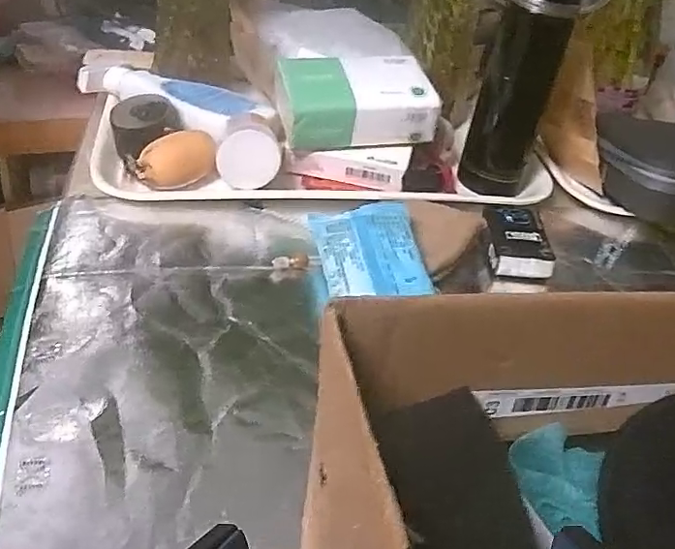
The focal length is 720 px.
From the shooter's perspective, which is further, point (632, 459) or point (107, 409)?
point (107, 409)

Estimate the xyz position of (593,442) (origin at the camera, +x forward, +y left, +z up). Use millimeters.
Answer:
(332, -126, -81)

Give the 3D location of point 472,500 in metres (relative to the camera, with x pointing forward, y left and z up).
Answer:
(0.226, -0.044, -0.074)

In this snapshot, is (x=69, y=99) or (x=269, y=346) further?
(x=69, y=99)

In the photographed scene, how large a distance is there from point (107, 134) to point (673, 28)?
28.96 inches

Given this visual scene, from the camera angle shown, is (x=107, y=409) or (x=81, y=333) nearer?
(x=107, y=409)

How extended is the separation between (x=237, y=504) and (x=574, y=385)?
194 millimetres

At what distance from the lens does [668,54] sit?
849 mm

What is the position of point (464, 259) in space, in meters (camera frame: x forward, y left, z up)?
(0.592, -0.105, 0.013)

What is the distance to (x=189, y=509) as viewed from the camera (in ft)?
1.234

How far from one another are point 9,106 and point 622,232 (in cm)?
78.4

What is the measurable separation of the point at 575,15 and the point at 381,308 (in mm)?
421

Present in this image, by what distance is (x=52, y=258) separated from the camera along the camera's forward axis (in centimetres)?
53.6

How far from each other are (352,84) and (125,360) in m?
0.313

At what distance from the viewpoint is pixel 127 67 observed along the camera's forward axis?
73.1 centimetres

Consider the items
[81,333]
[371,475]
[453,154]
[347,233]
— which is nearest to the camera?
[371,475]

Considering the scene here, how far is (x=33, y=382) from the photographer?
436 mm

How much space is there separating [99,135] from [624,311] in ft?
1.700

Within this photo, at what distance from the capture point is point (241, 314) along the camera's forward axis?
50.6 cm

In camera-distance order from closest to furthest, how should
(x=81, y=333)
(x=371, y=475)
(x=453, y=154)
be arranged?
(x=371, y=475), (x=81, y=333), (x=453, y=154)

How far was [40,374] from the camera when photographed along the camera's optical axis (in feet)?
1.450

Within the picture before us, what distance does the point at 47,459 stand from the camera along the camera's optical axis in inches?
15.40

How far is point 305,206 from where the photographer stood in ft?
2.028
